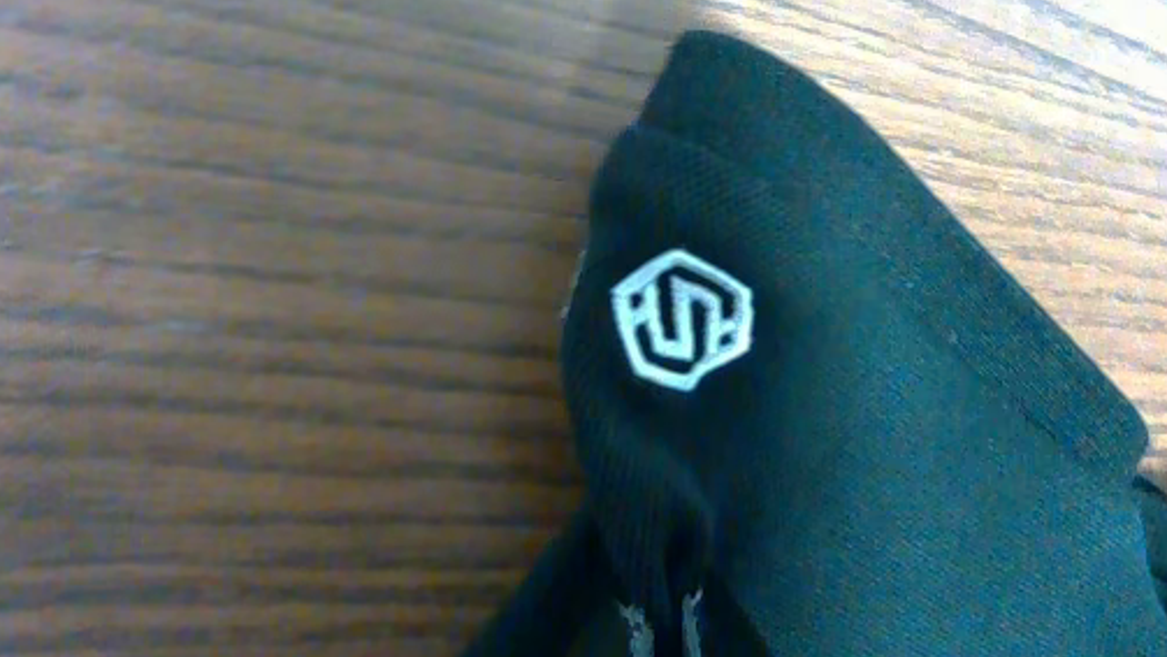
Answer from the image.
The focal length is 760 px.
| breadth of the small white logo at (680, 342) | 1.9 centimeters |
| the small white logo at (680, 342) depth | 10.6 centimeters |
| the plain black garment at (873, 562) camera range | 11.3 centimeters |
